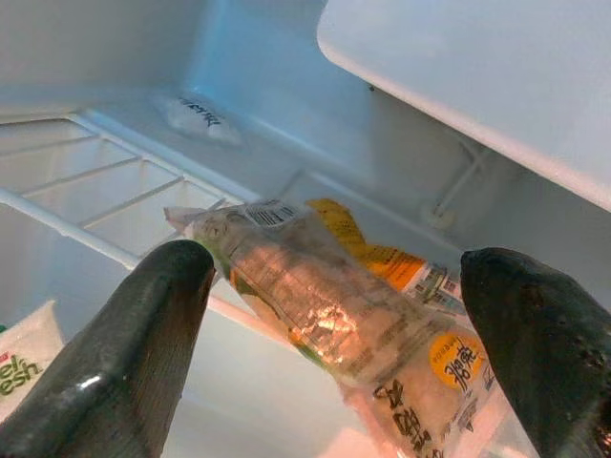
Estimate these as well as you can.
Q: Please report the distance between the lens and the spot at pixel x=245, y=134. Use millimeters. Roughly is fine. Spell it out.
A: Three hundred forty-three millimetres.
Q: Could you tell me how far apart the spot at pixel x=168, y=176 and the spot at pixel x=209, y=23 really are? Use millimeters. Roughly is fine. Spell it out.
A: One hundred fifty-four millimetres.
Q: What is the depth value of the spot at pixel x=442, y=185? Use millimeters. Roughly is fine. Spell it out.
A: Three hundred thirty-four millimetres.
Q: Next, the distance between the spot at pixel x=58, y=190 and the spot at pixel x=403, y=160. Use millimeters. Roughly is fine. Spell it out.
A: Two hundred fifty-eight millimetres.
